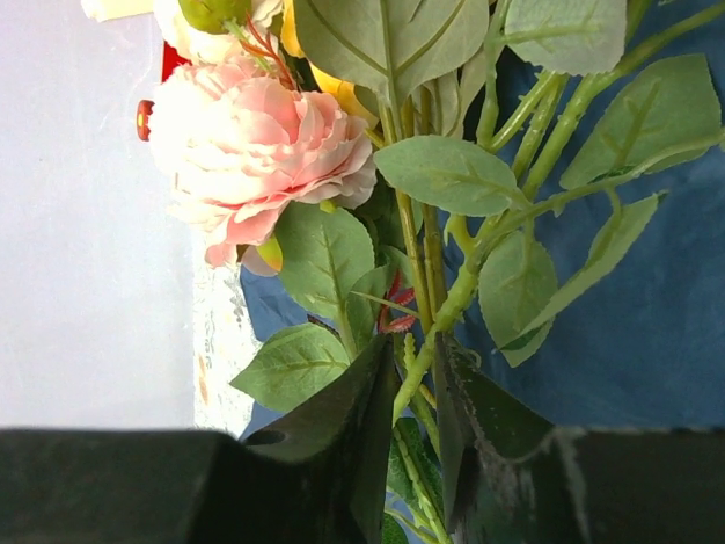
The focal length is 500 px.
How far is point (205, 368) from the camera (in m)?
0.575
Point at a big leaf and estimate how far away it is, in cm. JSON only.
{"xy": [301, 360], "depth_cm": 16.8}
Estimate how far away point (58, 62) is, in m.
0.380
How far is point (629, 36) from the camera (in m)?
0.117
